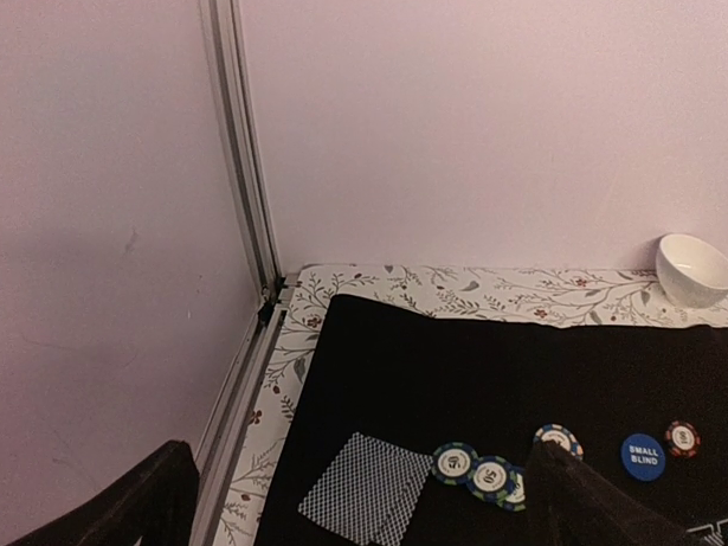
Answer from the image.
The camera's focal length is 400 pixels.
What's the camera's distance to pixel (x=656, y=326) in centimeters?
39.4
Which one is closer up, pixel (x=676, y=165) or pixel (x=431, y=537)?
pixel (x=431, y=537)
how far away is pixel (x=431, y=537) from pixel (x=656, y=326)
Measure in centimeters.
35.6
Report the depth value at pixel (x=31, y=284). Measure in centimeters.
17.6
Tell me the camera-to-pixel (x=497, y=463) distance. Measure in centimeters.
29.0
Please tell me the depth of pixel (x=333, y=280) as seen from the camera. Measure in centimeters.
50.2
